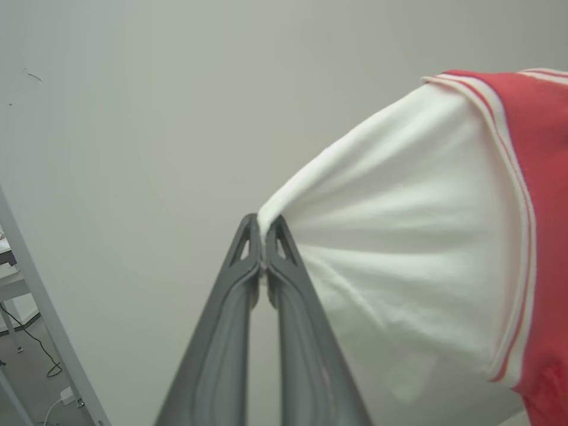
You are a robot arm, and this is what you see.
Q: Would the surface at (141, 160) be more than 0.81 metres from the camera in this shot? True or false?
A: False
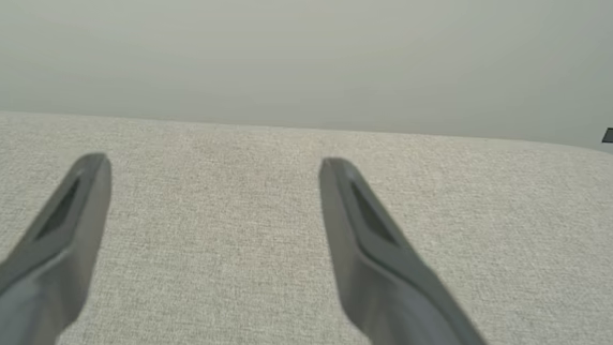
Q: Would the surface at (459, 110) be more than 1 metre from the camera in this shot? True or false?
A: False
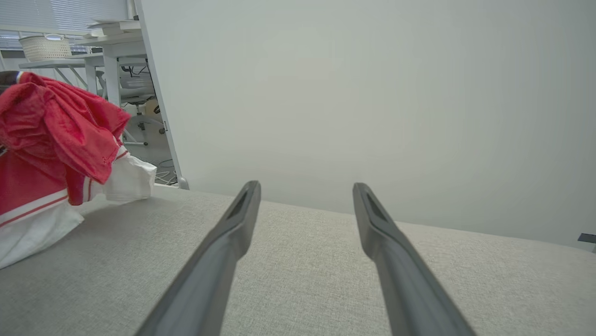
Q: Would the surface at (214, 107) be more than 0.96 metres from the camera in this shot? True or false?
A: False
